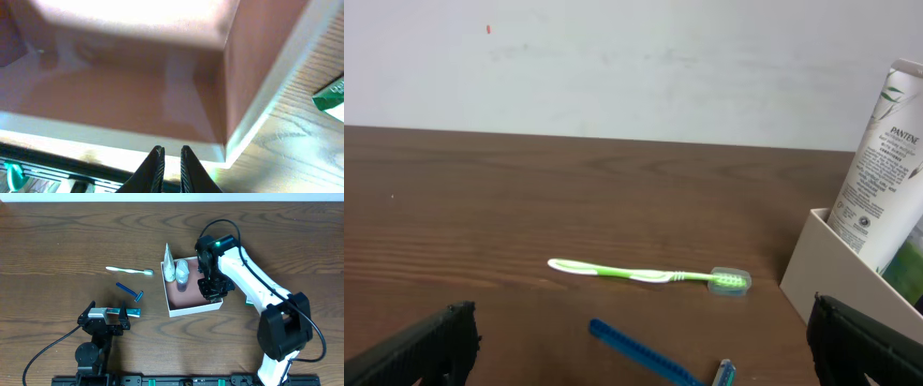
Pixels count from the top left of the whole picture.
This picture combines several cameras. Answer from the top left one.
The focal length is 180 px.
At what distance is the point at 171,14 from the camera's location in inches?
5.53

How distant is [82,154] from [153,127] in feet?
0.75

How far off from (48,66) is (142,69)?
3.28 inches

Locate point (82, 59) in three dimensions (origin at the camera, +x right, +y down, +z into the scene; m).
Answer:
(-0.085, -0.035, 0.169)

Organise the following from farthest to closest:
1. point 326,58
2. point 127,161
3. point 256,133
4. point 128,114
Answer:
point 127,161
point 256,133
point 326,58
point 128,114

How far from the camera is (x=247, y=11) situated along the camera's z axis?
4.48 inches

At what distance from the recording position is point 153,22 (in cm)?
14.6

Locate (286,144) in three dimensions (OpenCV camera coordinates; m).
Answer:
(0.154, 0.065, 0.230)

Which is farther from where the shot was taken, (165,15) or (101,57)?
(101,57)

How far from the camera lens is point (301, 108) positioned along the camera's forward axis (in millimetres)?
190

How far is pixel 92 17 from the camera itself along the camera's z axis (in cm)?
14.7

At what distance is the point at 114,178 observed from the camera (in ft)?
1.03

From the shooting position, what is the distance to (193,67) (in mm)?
167

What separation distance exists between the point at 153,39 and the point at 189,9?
3.9 cm

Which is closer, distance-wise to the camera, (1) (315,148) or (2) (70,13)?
(2) (70,13)

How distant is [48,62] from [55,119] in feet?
0.23

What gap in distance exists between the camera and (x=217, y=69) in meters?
0.17

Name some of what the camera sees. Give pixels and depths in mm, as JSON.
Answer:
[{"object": "white wall", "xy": [107, 136], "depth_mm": 117}, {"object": "green packet", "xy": [330, 99], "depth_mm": 157}]
